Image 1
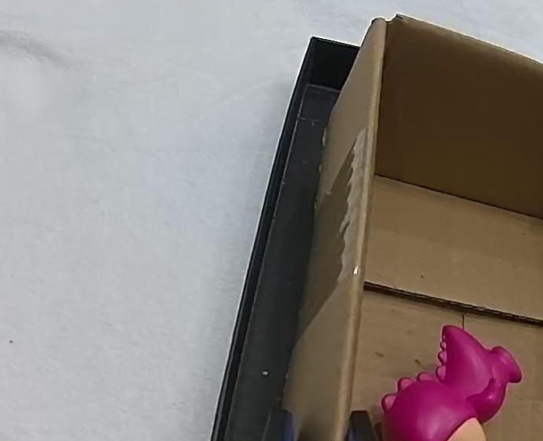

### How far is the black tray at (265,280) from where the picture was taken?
Around 10.0 inches.

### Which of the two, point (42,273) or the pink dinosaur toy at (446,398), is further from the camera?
Point (42,273) is the more distant one.

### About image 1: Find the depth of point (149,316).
Its depth is about 9.5 inches.

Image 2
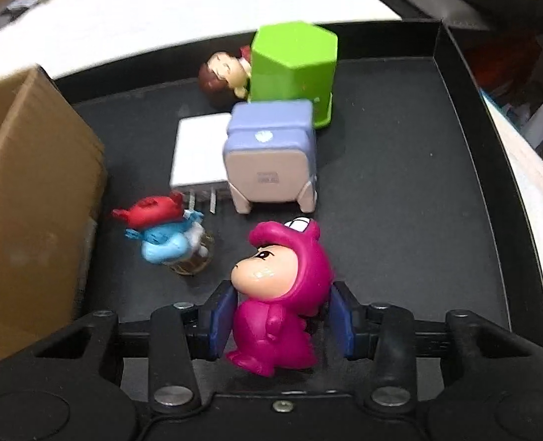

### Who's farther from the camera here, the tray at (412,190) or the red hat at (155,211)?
It would be the tray.

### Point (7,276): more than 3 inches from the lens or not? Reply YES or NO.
YES

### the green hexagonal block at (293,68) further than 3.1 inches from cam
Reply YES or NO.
YES

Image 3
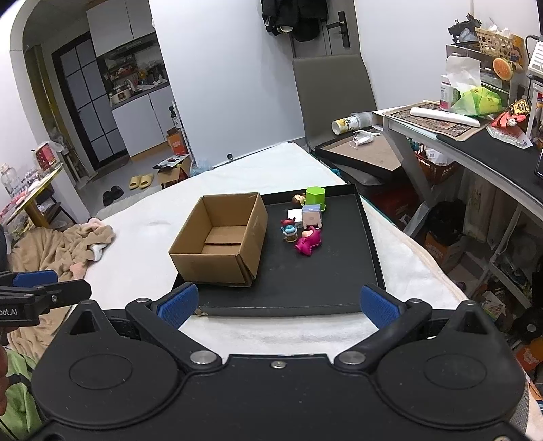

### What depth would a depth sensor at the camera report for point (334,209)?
Depth: 24.1 inches.

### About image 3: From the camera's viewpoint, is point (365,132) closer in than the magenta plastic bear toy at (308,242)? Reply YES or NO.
NO

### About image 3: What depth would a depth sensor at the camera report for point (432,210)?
That's 30.3 inches.

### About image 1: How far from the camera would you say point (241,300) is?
9.3 inches, roughly.

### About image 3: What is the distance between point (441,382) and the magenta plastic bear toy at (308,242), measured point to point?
It's about 18.7 inches.

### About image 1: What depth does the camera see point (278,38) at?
Maybe 14.2 inches.

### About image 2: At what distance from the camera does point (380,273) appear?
I'd estimate 6.9 inches.

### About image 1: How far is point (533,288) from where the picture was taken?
It's 10.1 inches away.

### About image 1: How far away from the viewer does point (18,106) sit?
Estimated at 12.1 inches.

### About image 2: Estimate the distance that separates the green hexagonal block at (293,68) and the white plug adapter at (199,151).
About 2.7 inches.

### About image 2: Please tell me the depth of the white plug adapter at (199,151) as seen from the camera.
7.9 inches, roughly.

